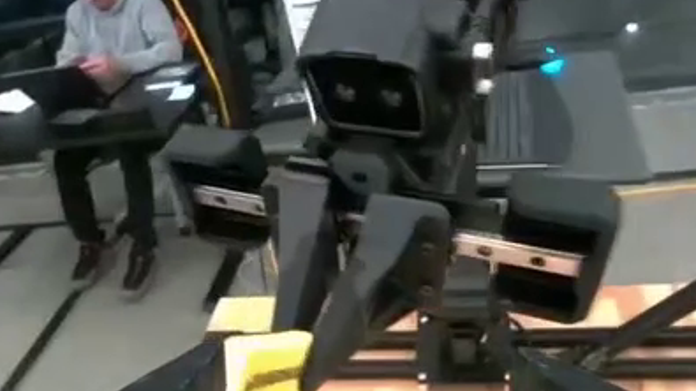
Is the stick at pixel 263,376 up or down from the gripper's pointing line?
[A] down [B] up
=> A
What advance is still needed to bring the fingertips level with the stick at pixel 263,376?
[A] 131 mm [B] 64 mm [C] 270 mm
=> B
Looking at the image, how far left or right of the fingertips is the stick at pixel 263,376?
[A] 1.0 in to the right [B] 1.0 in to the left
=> B
